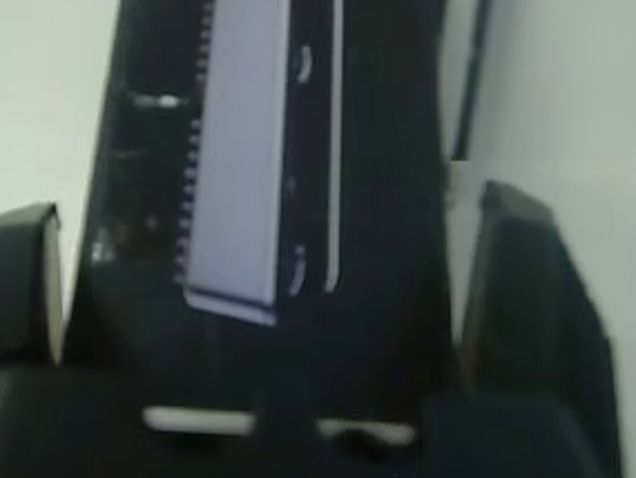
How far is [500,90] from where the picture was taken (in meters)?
0.18

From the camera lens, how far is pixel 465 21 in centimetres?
16.9

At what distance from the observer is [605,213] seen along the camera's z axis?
0.16 meters

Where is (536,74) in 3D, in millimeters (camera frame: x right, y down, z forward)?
(55, -41, 177)

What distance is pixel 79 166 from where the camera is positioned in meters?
0.19

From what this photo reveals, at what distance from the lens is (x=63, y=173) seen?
0.19 m

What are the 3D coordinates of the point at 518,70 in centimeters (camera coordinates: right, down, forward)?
(5.1, -4.3, 17.9)

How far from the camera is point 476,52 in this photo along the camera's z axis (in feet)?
0.55

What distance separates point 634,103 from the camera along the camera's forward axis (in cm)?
17.1

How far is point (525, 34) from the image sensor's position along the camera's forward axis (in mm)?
183

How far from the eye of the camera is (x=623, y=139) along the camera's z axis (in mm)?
168
